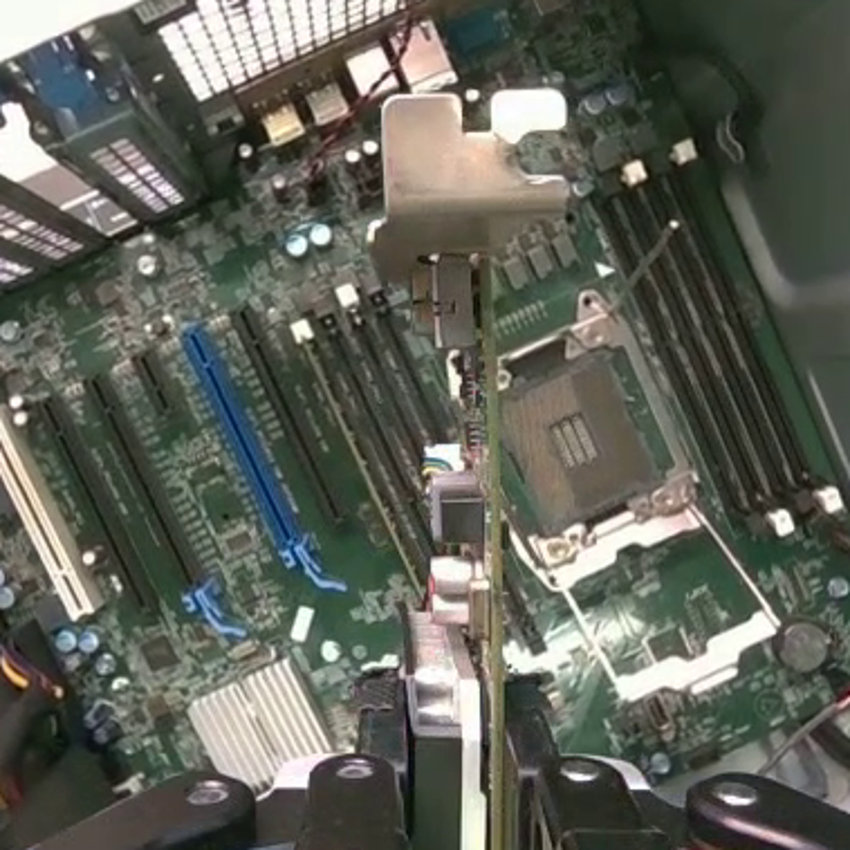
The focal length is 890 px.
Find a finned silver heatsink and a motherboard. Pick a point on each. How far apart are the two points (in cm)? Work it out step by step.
Finned silver heatsink: at (256, 723), depth ≈ 34.3 cm
Motherboard: at (202, 425), depth ≈ 33.9 cm
Offset across the image ≈ 11.8 cm
Depth offset = 34.3 - 33.9 = 0.4 cm
Total distance = √(offset across the image² + depth offset²) = √(11.8² + 0.4²) = 11.8 cm
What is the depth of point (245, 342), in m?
0.333
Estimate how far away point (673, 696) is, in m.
0.353
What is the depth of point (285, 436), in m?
0.338
